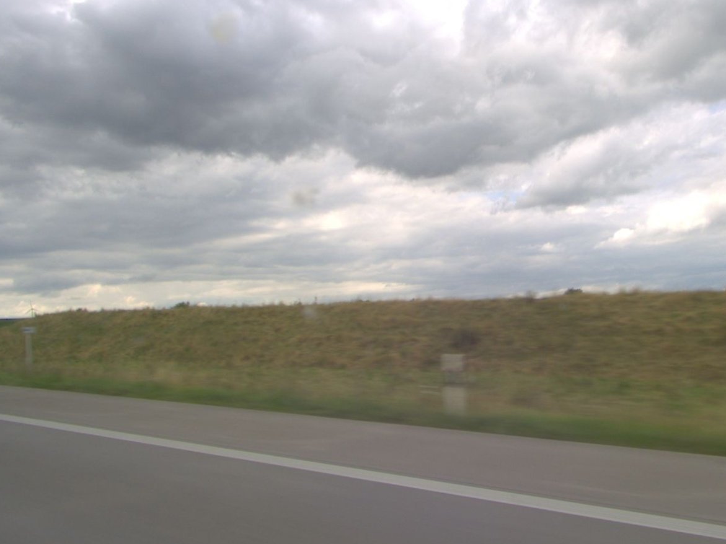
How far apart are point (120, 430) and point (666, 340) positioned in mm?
23658

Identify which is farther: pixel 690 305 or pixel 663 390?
pixel 690 305

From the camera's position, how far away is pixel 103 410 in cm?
1175

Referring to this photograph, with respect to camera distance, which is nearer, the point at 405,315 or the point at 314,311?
the point at 405,315

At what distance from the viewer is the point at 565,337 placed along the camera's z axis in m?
29.0

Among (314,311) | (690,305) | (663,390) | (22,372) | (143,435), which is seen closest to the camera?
(143,435)

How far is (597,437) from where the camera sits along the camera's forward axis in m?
7.42

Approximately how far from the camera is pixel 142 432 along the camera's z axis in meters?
9.13

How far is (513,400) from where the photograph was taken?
1807 cm

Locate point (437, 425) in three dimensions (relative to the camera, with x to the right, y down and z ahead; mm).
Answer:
(1114, 2213, 8912)

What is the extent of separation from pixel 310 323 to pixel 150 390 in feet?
87.3

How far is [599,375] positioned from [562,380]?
295 cm

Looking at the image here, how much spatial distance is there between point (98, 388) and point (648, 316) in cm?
2405

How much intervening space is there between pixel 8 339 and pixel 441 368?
46.7 metres

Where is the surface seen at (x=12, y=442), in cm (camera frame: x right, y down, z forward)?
(-455, 218, 862)

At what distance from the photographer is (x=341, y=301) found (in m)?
43.9

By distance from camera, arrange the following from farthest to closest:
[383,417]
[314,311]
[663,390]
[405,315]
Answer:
1. [314,311]
2. [405,315]
3. [663,390]
4. [383,417]

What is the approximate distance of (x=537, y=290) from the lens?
112ft

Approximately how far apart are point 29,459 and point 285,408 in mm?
4446

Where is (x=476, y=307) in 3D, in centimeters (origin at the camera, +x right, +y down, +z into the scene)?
(677, 199, 3556)

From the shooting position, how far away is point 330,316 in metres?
40.8

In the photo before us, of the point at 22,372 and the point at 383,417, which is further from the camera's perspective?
the point at 22,372

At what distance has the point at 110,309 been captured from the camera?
60.2 meters
